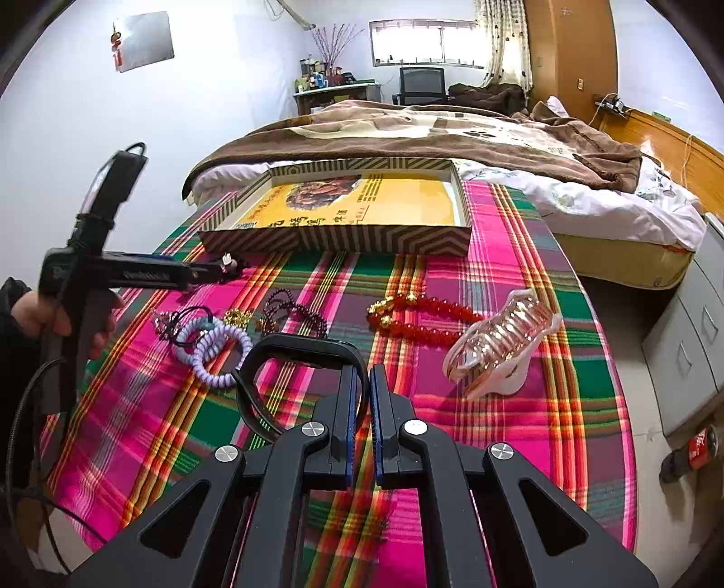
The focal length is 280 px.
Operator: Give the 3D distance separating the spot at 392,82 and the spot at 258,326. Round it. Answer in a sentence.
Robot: Measured in 3D, the distance from the spot at 392,82 to the spot at 258,326 is 2.92 m.
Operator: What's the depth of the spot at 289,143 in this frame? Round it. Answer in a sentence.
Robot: The distance between the lens and the spot at 289,143 is 0.84 m.
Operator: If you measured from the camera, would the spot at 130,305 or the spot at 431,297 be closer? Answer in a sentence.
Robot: Between the spot at 130,305 and the spot at 431,297, the lens is nearest to the spot at 431,297.
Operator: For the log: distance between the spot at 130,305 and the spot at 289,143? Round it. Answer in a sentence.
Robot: From the spot at 130,305 to the spot at 289,143 it is 0.80 m.
